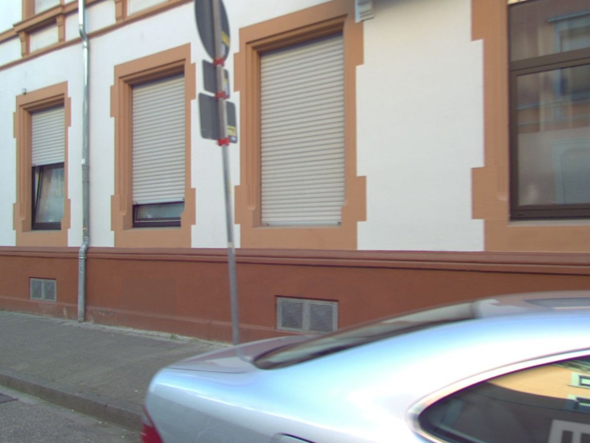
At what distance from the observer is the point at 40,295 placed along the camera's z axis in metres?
8.45

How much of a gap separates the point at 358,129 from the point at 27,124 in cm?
660

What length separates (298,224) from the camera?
6.19m

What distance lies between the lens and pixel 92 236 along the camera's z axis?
783cm

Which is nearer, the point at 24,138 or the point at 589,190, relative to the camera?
the point at 589,190

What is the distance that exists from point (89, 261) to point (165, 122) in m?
2.49

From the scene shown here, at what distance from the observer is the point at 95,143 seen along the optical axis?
782 cm

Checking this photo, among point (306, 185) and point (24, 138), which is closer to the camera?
point (306, 185)

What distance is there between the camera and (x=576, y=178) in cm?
507

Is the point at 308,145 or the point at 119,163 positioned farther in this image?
the point at 119,163

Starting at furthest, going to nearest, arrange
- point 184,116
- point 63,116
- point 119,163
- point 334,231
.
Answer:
point 63,116, point 119,163, point 184,116, point 334,231

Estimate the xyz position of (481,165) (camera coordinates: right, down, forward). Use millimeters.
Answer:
(1753, -518, 5178)

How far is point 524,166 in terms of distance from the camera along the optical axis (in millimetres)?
5251

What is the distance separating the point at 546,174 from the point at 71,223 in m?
6.77

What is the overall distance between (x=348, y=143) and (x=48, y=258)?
5560 millimetres

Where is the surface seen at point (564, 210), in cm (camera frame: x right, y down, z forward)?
(242, -10, 504)

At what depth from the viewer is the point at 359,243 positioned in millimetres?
5724

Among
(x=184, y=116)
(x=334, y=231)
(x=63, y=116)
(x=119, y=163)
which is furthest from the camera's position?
(x=63, y=116)

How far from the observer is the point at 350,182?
5.81 metres

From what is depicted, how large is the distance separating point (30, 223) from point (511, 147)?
804cm

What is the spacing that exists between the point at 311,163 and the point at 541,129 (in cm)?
237

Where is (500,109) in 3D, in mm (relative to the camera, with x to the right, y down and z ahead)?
(1908, -1026, 5127)

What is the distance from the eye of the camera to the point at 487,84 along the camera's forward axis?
515cm
